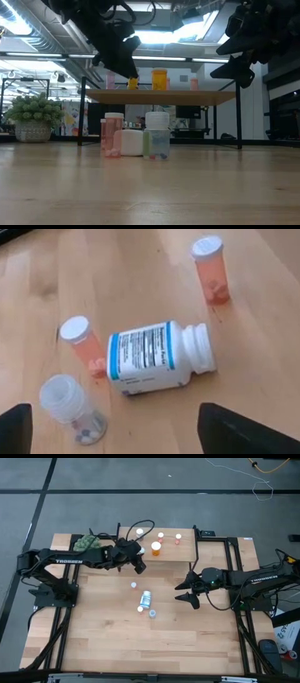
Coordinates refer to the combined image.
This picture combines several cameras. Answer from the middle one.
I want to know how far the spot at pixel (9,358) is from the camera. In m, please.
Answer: Around 0.385 m.
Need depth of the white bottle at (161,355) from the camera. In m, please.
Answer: Around 0.271 m.
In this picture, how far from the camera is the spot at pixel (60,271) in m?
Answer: Around 0.478 m.
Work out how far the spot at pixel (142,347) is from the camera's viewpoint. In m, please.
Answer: Around 0.281 m.
